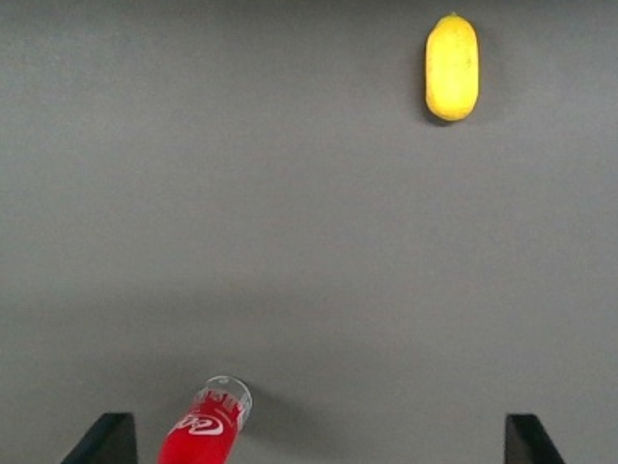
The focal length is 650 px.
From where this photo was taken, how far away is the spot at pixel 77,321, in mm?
625 mm, roughly.
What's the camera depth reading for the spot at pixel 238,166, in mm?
Estimated at 582 mm.
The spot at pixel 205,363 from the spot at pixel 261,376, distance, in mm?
Looks like 53 mm.
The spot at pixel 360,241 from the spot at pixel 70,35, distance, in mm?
312 mm or so.
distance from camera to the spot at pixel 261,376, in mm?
Roughly 616 mm.
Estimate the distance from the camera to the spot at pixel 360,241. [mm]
582 mm, roughly.
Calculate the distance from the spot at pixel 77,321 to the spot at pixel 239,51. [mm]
Roughly 293 mm in a straight line.
